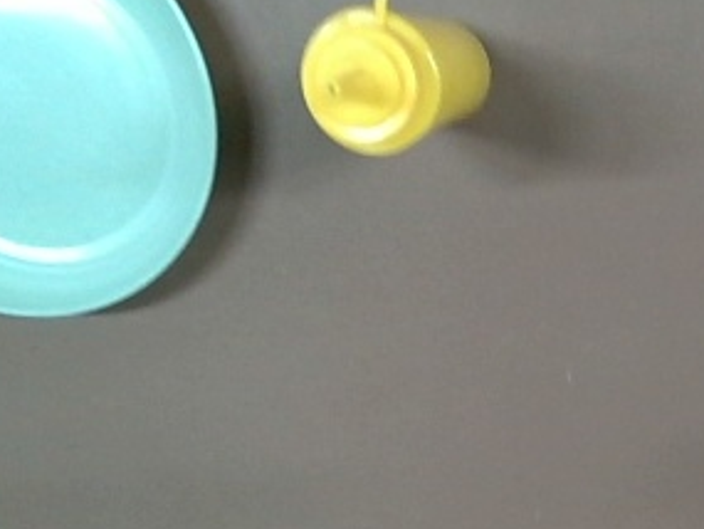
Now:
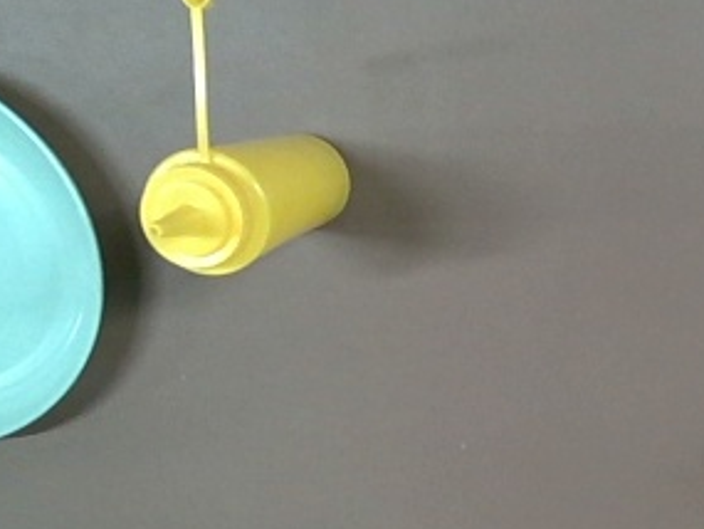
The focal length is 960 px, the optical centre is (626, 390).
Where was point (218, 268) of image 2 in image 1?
[378, 145]
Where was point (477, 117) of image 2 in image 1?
[635, 23]
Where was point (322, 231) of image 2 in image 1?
[458, 127]
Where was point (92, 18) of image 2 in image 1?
out of view
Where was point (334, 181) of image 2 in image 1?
[478, 74]
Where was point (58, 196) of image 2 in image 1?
[177, 56]
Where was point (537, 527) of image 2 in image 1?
[632, 470]
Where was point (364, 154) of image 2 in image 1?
[507, 49]
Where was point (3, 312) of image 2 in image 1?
[102, 177]
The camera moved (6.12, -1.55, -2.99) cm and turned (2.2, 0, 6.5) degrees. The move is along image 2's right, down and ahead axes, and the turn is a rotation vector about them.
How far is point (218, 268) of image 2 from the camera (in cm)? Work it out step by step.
In image 1: (378, 145)
Lens distortion: small
Without the rotation = (378, 145) rotated by (-2.2, 0, -6.5) degrees = (356, 213)
Disparity in x = 356 - 218 = 138 px
Pixels from centre = 356 - 626 = -270 px
Depth = (focal length * move right - pixels from centre * move ahead) / disparity = (960 * 6.12 - (-270) * (-2.99)) / 138 = (5875.2 - 807.3) / 138 = 5067.9 / 138 = 36.7 cm
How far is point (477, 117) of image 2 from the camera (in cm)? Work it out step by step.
In image 1: (635, 23)
Lens distortion: small
Without the rotation = (635, 23) rotated by (-2.2, 0, -6.5) degrees = (596, 66)
Disparity in x = 596 - 477 = 119 px
Pixels from centre = 596 - 626 = -30 px
Depth = (focal length * move right - pixels from centre * move ahead) / disparity = (960 * 6.12 - (-30) * (-2.99)) / 119 = (5875.2 - 89.7) / 119 = 5785.5 / 119 = 48.6 cm
